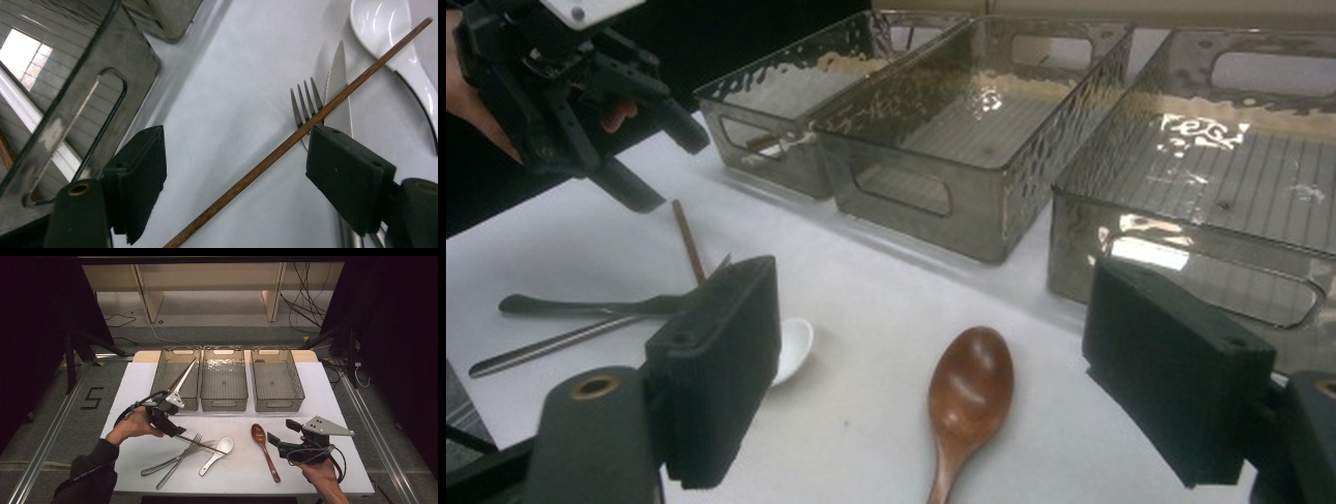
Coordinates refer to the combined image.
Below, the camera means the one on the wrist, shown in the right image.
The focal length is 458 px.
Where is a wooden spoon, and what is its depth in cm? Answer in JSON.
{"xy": [964, 402], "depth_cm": 22.2}
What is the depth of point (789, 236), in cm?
36.7
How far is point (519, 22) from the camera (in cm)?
22.8
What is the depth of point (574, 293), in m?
0.355
